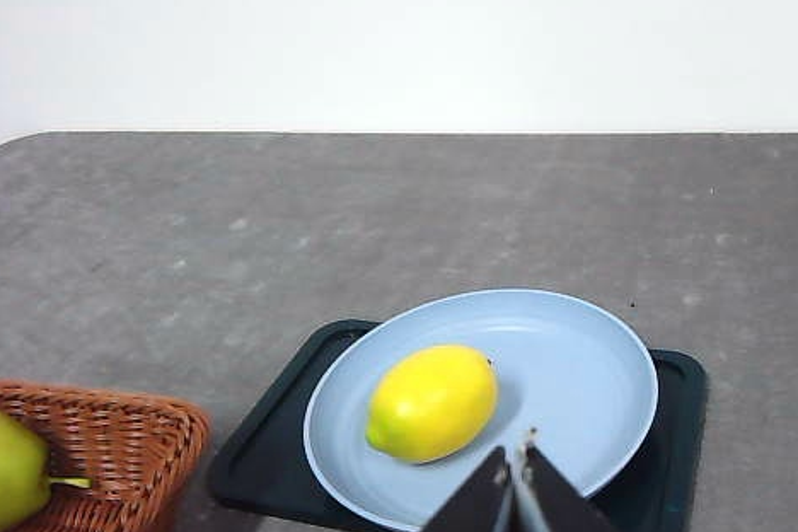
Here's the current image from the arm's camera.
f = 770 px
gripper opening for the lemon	7 cm
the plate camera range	46 cm
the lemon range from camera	40 cm
